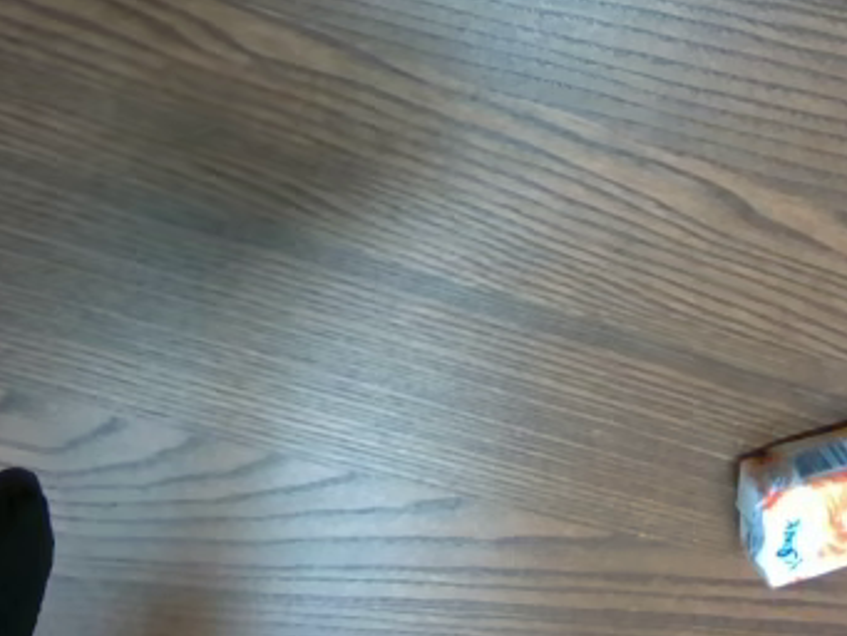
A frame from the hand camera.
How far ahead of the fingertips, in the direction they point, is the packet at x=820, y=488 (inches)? In the pointing direction, the distance still to close between the jaws and the packet at x=820, y=488 is 6.9 in.
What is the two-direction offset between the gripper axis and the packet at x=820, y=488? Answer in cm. The sideways and vertical offset from the gripper's axis to the packet at x=820, y=488 is 14.7 cm right and 16.3 cm down.
